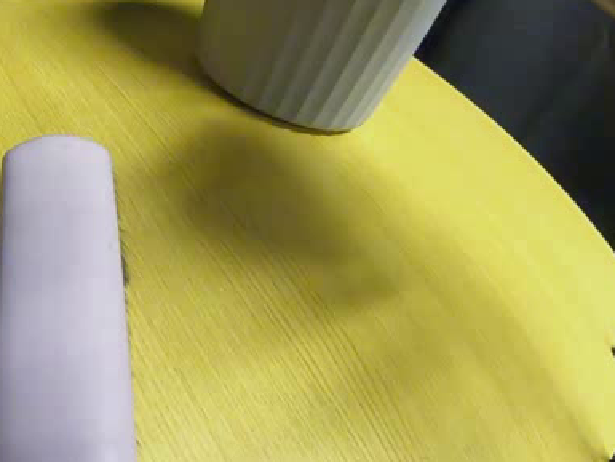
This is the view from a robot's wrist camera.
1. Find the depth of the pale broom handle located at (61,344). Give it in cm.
about 10.1 centimeters
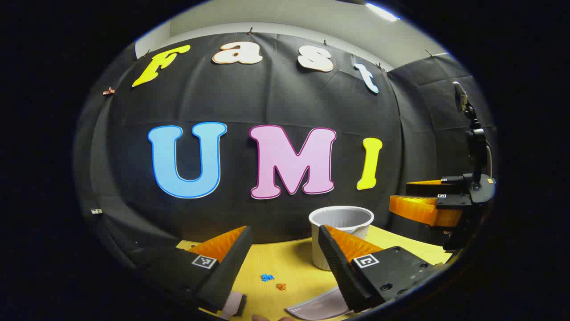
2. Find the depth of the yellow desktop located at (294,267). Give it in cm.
about 41.6 centimeters
